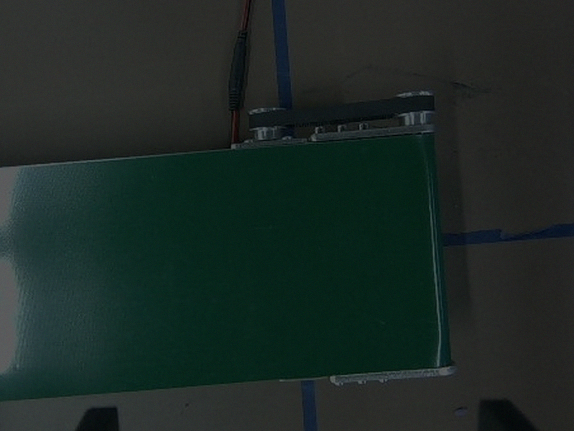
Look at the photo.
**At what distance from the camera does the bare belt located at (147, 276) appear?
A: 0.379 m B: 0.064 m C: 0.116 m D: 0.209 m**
A: 0.379 m

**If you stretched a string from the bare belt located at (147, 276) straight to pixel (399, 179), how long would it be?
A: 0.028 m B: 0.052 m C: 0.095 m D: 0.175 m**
D: 0.175 m

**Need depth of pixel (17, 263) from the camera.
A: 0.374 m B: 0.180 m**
A: 0.374 m

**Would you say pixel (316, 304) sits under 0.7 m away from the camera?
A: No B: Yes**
B: Yes

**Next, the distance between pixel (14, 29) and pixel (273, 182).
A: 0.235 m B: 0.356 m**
A: 0.235 m

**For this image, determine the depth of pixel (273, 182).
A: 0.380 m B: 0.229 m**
A: 0.380 m

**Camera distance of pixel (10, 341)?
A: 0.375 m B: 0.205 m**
A: 0.375 m

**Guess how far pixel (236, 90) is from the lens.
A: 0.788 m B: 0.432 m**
B: 0.432 m

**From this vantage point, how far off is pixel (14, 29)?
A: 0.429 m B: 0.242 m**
A: 0.429 m

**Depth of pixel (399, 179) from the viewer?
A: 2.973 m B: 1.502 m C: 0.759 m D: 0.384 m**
D: 0.384 m

